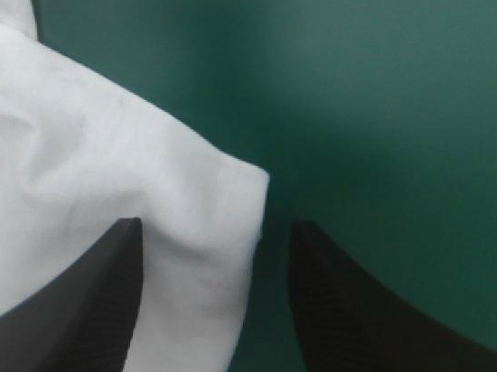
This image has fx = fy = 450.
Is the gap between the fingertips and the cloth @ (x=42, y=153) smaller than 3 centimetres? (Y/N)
N.
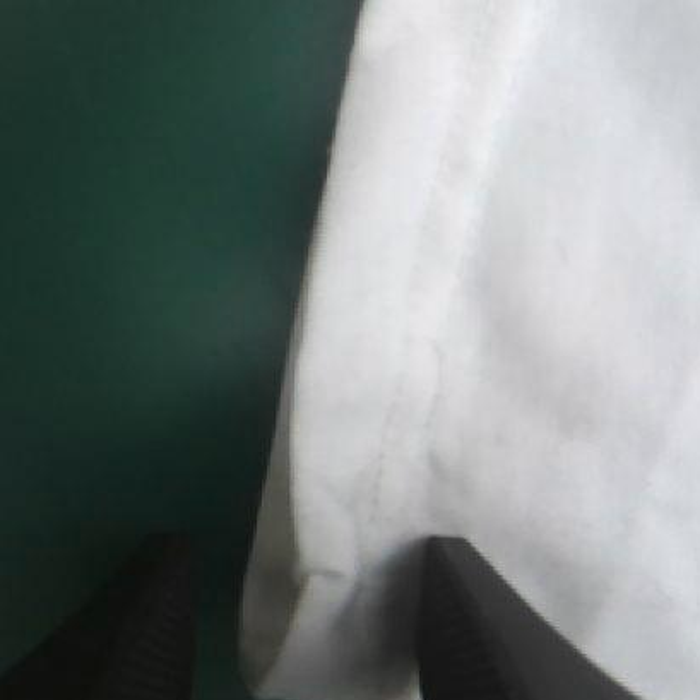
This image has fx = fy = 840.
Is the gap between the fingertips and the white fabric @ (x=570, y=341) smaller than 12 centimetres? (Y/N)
Y.
